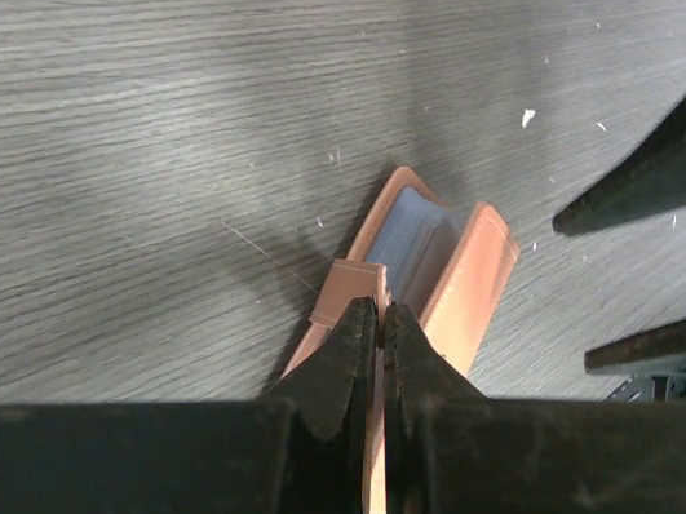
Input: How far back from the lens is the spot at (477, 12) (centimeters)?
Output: 21.2 centimeters
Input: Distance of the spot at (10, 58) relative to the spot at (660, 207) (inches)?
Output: 7.8 inches
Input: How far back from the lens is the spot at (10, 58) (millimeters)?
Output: 130 millimeters
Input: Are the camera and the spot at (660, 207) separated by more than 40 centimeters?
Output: nope
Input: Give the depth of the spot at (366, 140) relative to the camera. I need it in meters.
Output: 0.193 meters
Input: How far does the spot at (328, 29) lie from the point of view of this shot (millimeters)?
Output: 175 millimeters
